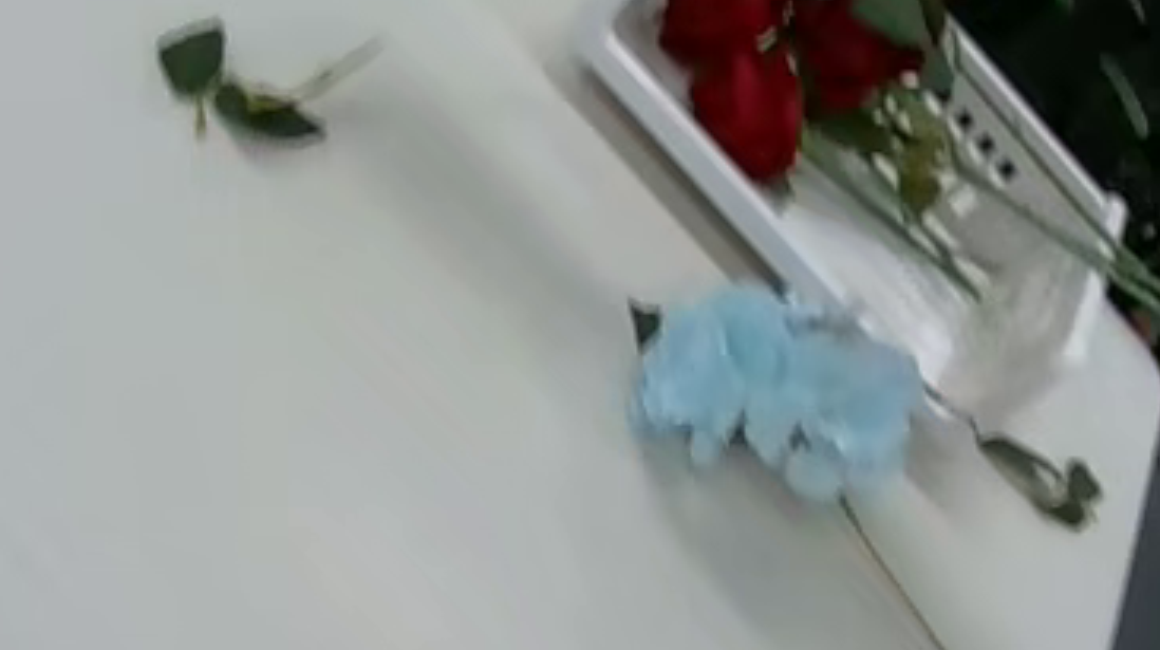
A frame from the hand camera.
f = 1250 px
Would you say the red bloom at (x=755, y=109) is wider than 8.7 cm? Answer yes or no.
No
